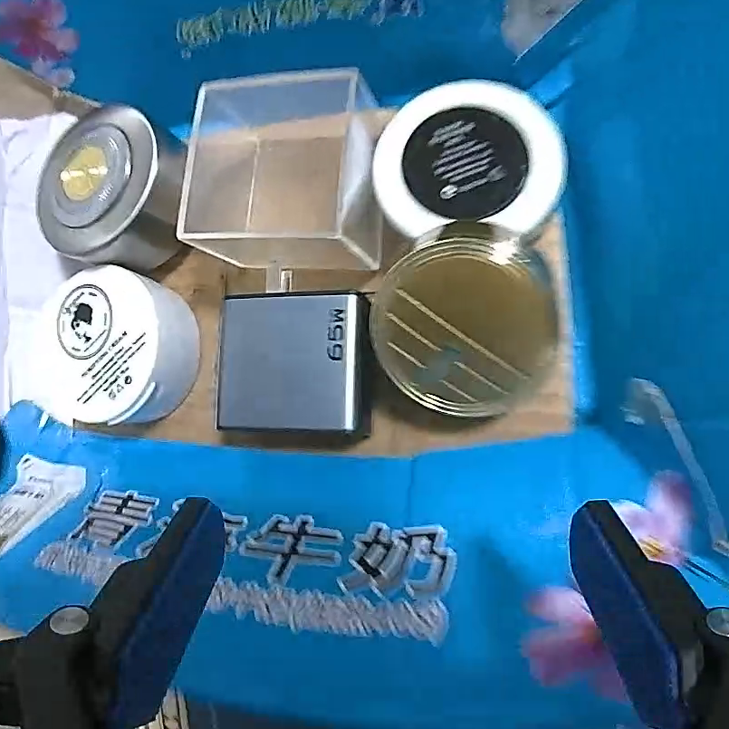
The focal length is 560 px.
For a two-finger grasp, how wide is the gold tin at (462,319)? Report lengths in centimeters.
5.4 centimeters
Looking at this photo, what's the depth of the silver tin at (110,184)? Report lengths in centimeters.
17.8 centimeters
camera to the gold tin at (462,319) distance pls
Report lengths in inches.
6.2 inches
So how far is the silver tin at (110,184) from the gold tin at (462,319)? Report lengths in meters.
0.135 meters
